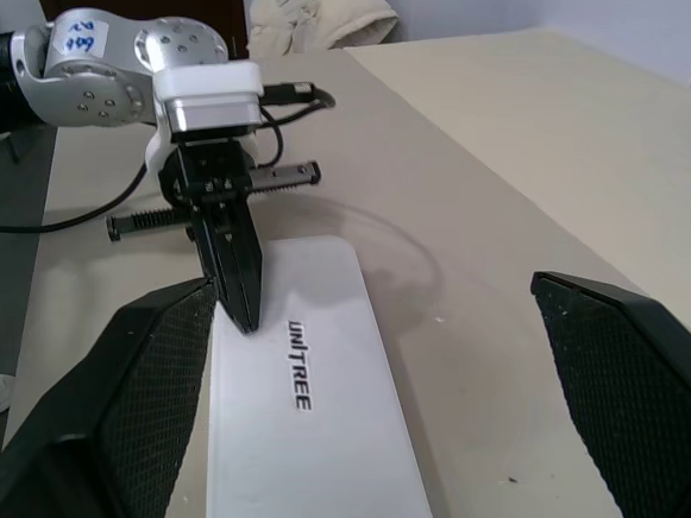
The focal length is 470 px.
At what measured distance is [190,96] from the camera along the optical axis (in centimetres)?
21.7

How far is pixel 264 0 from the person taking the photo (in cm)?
109.7

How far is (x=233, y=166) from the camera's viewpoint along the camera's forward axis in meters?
0.251

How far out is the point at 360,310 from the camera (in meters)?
0.278

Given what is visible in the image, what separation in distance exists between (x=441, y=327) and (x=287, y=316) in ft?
0.297

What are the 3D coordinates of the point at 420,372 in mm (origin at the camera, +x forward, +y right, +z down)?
(250, 40, 61)

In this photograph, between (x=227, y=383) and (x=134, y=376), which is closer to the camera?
(x=134, y=376)

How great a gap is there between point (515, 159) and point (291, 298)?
269mm

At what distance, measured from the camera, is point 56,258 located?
321 mm

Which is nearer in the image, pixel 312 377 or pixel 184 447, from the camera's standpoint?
pixel 184 447

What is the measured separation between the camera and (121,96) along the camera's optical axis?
28.2 centimetres

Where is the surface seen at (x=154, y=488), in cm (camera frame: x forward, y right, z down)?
(6.7, -2.8, 3.3)

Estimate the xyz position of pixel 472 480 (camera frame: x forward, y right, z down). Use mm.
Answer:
(205, 56, 98)

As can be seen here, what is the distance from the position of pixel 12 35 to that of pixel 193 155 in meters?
0.151

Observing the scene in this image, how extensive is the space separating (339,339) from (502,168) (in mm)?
253

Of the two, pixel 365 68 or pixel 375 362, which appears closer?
pixel 375 362

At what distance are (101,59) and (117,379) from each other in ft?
0.881

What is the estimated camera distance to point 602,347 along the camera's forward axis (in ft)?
0.253

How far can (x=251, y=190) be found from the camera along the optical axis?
0.266 metres

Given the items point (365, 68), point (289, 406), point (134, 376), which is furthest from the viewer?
point (365, 68)

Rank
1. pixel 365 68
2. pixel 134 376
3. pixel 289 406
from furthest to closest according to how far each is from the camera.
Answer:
pixel 365 68 > pixel 289 406 > pixel 134 376

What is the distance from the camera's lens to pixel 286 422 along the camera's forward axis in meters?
0.223

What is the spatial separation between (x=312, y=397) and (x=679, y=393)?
189mm
